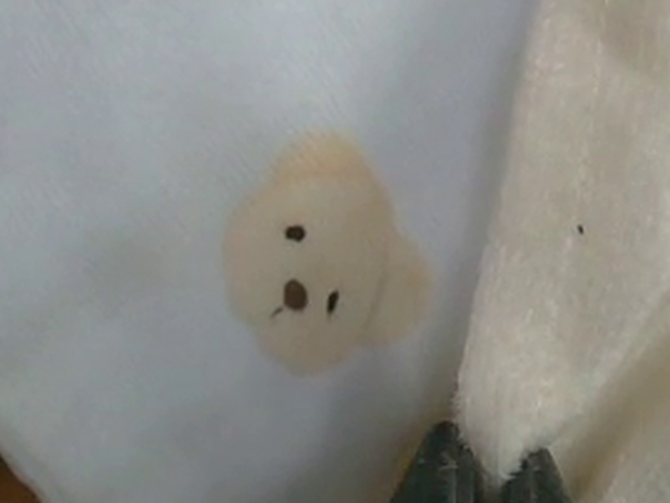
Question: What's the camera's distance to the spot at column 160, row 128? Measure in cm. Tell me briefly.
Answer: The depth is 15.2 cm.

Question: Say which is more distant from the camera: the spot at column 653, row 479 or the spot at column 26, row 417. Tell me briefly.
Answer: The spot at column 26, row 417 is farther.

Question: Measure the spot at column 491, row 399 to the spot at column 160, row 128, straight line. Measure in cm. Tell me briefly.
Answer: Estimated: 6.4 cm.

Question: Of the spot at column 491, row 399 and the spot at column 277, row 235, which has the smaller depth? Tell me briefly.
Answer: Closer: the spot at column 491, row 399

Question: How far away from the viewer does the spot at column 344, row 188 sit? Measure in cm. Tell me briefly.
Answer: 15.2 cm, roughly.

